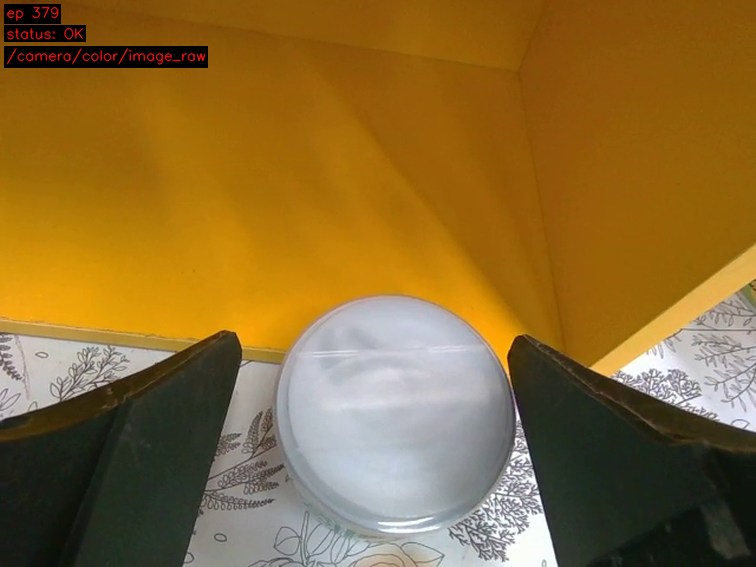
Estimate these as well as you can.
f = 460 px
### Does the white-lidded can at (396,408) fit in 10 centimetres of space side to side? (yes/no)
yes

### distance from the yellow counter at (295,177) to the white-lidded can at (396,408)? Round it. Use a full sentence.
The distance from the yellow counter at (295,177) to the white-lidded can at (396,408) is 16 centimetres.

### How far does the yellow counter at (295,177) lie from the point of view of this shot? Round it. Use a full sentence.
The yellow counter at (295,177) sits 24 centimetres from the camera.

